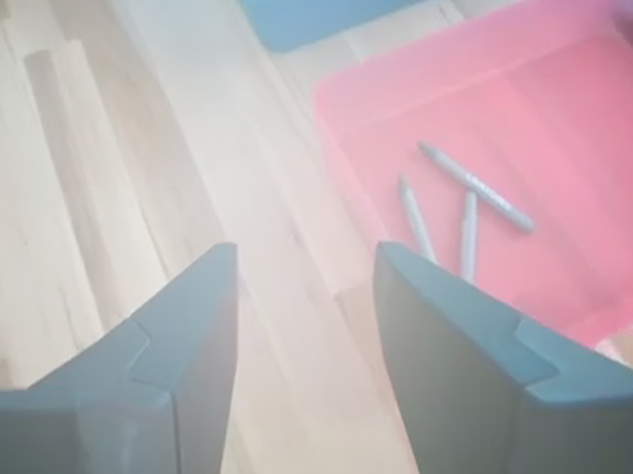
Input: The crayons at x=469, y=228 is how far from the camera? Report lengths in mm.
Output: About 357 mm
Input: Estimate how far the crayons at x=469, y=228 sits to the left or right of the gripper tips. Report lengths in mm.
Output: Right: 118 mm
